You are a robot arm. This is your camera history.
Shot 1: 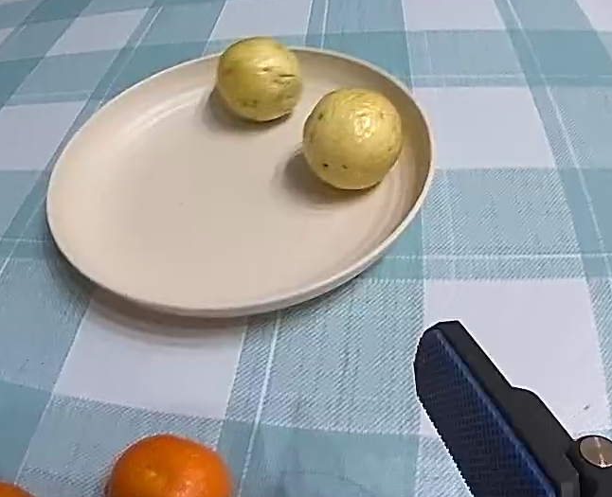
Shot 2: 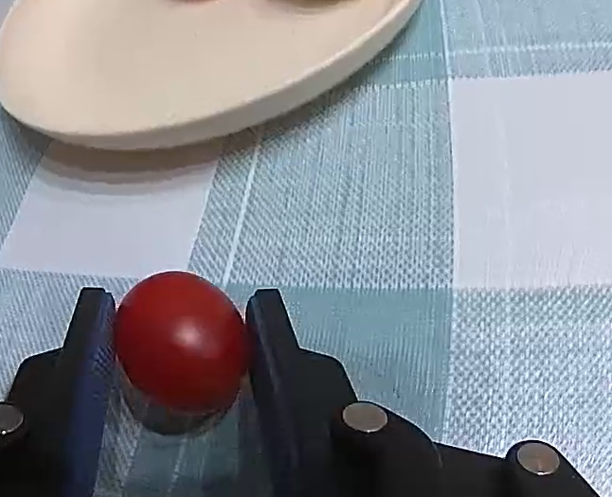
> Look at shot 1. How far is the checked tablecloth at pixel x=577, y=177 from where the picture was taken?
about 313 mm
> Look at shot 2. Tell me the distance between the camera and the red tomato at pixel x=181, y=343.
about 115 mm
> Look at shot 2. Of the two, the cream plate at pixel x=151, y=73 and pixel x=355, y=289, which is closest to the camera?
pixel x=355, y=289
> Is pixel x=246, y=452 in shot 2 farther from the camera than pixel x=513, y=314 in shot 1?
nope
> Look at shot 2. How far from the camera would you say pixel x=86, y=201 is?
about 208 mm
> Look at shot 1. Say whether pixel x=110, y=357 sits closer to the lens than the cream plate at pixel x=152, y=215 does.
yep
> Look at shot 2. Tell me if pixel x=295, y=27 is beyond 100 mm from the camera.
yep
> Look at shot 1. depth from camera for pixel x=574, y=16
about 435 mm
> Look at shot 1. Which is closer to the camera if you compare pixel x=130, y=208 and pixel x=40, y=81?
pixel x=130, y=208
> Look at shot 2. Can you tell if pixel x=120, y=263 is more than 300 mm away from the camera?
nope
